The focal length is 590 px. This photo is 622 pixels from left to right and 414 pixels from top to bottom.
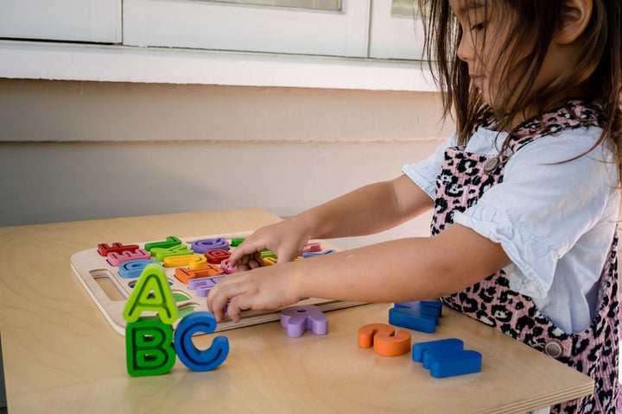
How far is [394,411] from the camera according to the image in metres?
0.49

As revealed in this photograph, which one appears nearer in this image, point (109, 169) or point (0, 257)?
point (0, 257)

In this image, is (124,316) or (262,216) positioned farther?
(262,216)

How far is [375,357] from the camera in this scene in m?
0.59

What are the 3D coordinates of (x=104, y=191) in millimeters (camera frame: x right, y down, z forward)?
(-411, -30, 1170)

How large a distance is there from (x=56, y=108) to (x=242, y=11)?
1.40 feet

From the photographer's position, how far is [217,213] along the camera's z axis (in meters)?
1.17

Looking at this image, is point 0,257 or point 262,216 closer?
point 0,257

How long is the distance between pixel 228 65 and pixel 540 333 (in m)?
0.76

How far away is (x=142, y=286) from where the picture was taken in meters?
0.53

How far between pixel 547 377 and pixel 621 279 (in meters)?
1.25

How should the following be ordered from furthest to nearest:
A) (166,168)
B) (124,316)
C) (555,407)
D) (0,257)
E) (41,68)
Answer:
(166,168), (41,68), (0,257), (555,407), (124,316)

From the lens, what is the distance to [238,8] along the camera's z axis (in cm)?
123

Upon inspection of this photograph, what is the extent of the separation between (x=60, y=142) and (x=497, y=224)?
33.2 inches

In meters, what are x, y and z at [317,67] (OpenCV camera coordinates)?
(0.01, -0.29, 1.23)

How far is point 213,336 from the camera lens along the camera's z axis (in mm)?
622

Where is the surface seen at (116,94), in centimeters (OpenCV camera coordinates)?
(-37, -22, 112)

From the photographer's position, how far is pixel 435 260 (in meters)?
0.63

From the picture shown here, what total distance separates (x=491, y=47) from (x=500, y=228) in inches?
9.6

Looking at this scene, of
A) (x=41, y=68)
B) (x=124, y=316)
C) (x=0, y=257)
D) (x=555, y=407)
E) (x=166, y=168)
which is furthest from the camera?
(x=166, y=168)

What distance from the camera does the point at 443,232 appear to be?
2.15 ft

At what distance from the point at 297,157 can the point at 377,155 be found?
212mm

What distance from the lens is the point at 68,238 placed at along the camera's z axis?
3.19ft
